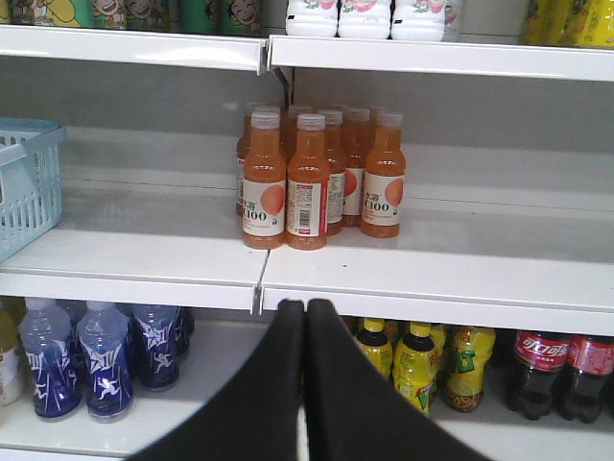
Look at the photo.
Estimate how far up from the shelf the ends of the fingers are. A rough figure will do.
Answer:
around 24 cm
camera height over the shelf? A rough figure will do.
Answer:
around 31 cm
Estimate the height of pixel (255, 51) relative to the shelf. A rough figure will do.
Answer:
around 28 cm
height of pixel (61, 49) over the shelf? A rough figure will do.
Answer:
around 28 cm
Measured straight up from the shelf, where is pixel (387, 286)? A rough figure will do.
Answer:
around 0 cm
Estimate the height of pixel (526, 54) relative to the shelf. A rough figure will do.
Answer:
around 29 cm
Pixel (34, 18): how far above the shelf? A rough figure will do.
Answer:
around 31 cm
